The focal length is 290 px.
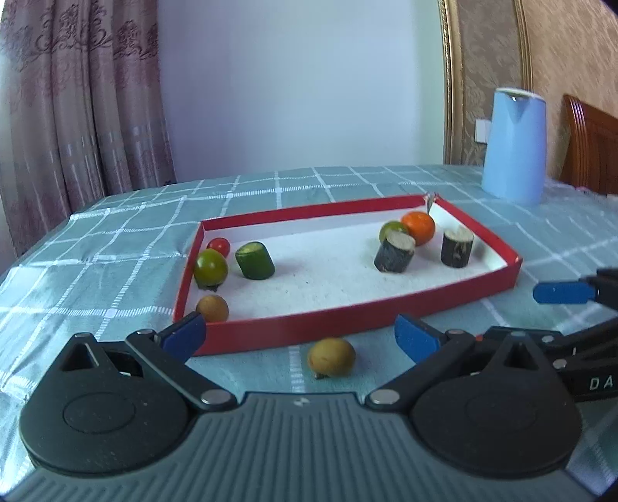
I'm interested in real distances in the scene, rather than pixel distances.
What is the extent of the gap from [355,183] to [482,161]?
0.770m

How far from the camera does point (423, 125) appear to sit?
1042mm

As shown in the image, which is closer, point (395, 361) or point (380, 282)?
point (395, 361)

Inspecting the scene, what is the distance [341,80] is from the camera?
40.49 inches

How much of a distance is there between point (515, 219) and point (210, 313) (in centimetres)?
48.2

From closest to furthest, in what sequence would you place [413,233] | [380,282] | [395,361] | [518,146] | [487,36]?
[395,361] < [380,282] < [413,233] < [518,146] < [487,36]

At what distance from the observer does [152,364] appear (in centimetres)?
7.0

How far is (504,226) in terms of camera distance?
366mm

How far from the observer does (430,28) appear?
0.834 metres

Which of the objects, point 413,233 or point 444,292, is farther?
point 413,233

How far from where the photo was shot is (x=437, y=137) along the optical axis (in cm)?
104.8

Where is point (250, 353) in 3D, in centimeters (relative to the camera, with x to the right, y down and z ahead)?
(-3.7, 8.1, 20.2)

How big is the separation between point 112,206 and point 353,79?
3.225ft

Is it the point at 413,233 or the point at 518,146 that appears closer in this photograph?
the point at 413,233

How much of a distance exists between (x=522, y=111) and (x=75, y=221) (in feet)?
3.129

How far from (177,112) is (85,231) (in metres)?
0.963

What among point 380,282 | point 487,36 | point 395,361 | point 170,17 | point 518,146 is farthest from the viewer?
point 170,17

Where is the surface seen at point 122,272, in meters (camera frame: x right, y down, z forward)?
(-0.221, 0.035, 0.306)

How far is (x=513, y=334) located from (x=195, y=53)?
141.8 cm

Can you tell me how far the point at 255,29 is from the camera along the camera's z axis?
960 millimetres

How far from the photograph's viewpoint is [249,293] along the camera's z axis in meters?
0.266

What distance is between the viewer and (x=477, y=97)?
850 millimetres

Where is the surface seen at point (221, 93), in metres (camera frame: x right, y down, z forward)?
(-0.348, -0.668, 1.114)
